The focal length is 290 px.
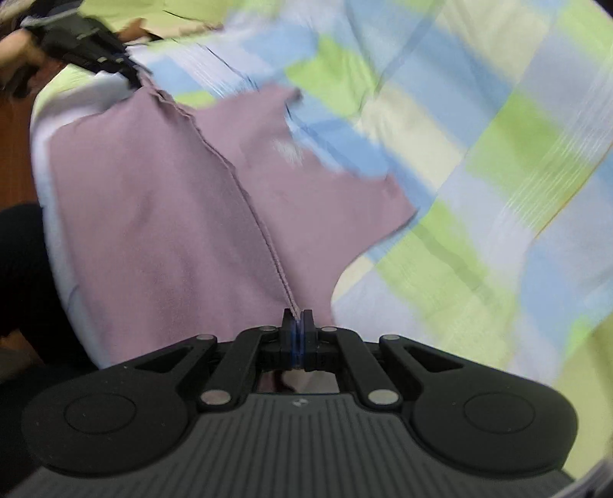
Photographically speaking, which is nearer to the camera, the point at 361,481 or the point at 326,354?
the point at 361,481

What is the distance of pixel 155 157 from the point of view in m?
0.19

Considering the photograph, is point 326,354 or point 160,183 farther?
point 160,183

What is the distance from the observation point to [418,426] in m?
0.04

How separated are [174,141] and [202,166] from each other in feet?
0.13

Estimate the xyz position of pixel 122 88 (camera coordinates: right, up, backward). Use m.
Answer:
(-0.215, 0.197, -0.252)

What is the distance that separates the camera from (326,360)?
9.6 centimetres

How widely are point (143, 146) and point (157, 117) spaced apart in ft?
0.15

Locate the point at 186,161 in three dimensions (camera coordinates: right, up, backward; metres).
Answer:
(-0.086, 0.069, -0.195)

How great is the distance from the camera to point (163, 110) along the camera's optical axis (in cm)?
22.7

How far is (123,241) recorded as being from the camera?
0.15 metres

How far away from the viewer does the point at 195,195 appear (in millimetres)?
182

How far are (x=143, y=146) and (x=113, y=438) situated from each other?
218 millimetres

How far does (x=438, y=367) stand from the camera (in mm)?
71

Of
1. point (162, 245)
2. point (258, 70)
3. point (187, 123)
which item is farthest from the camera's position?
point (258, 70)

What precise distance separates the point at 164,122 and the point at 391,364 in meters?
0.25

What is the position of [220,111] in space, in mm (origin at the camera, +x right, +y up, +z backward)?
(-83, 145, -260)

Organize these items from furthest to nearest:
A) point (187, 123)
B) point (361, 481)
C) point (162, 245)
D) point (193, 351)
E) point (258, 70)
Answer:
point (258, 70)
point (187, 123)
point (162, 245)
point (193, 351)
point (361, 481)

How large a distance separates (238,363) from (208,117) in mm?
254

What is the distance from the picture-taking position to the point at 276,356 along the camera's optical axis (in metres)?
0.10

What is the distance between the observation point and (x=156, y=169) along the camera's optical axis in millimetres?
185

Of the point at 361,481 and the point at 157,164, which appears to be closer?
the point at 361,481

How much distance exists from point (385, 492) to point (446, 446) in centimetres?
1.5
